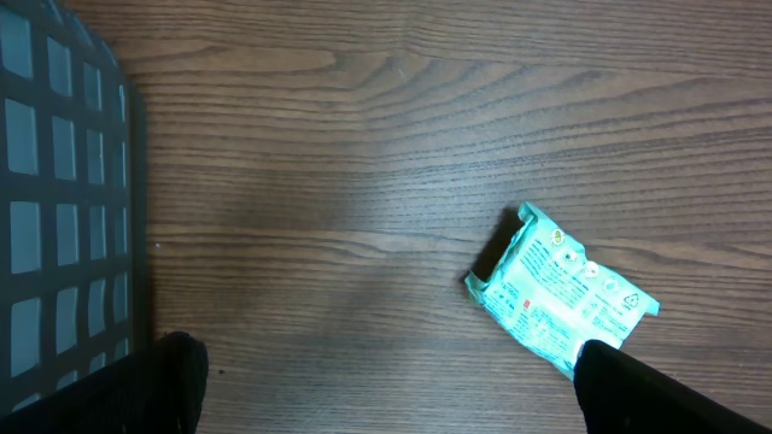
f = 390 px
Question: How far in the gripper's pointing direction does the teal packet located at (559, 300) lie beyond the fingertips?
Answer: Around 13.1 cm to go.

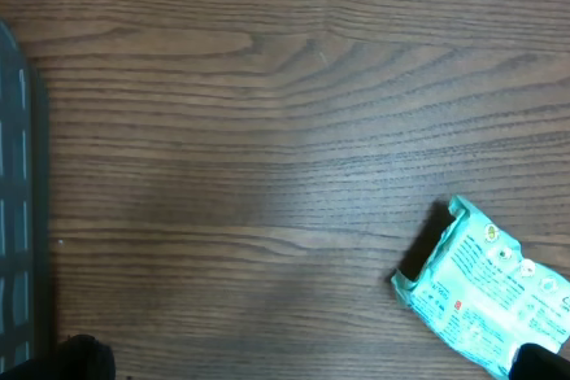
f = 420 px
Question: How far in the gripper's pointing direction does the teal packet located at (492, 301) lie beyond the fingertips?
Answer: Around 13.1 cm to go.

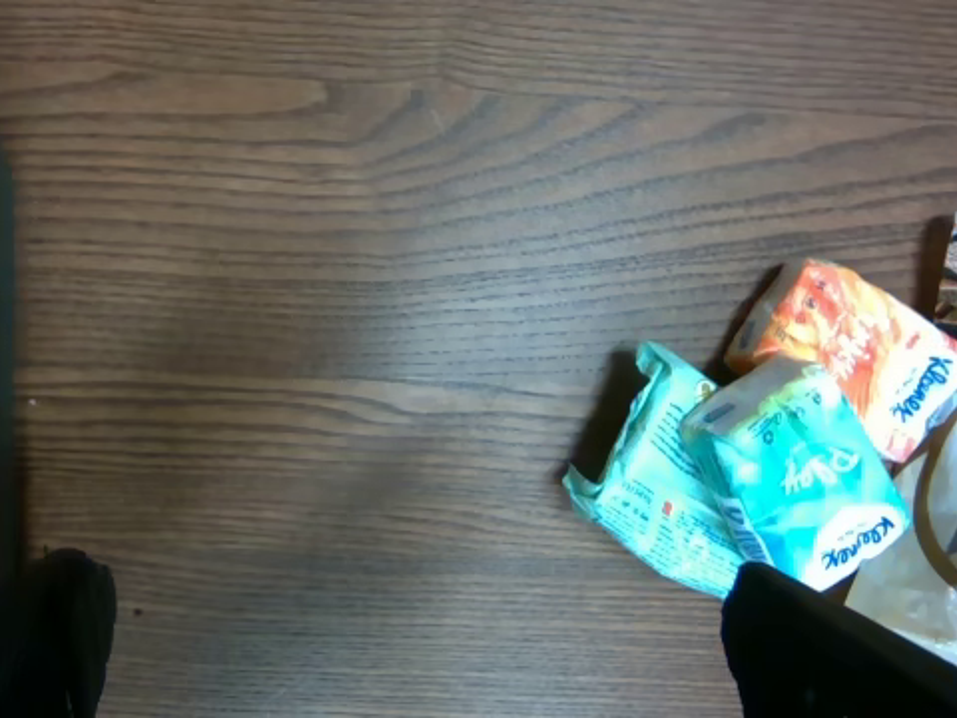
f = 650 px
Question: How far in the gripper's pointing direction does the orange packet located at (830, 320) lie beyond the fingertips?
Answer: Around 16.2 cm to go.

